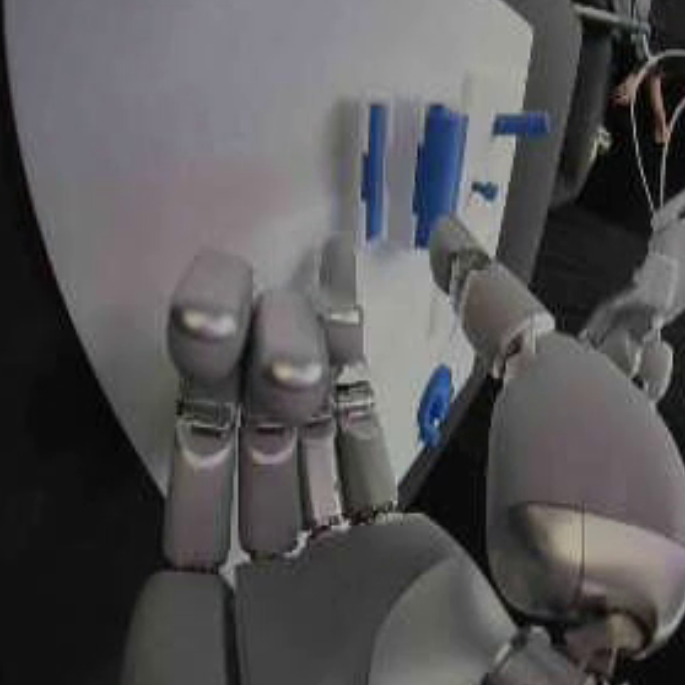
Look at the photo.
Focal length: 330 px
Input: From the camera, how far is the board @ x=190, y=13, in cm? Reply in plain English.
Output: The board @ x=190, y=13 sits 7.1 centimetres from the camera.
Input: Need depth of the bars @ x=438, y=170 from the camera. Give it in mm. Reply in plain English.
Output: Along the camera's viewing axis, the bars @ x=438, y=170 is 148 millimetres out.
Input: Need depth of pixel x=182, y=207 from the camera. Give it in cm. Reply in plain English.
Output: Measured from the camera, pixel x=182, y=207 is 9.5 centimetres away.
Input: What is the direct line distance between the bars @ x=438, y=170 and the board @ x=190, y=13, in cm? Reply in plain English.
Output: distance from the bars @ x=438, y=170 to the board @ x=190, y=13 is roughly 12.0 centimetres
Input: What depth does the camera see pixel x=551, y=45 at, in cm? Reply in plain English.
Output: The z-distance from the camera to pixel x=551, y=45 is 29.9 centimetres.
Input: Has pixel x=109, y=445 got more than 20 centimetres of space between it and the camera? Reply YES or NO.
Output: NO
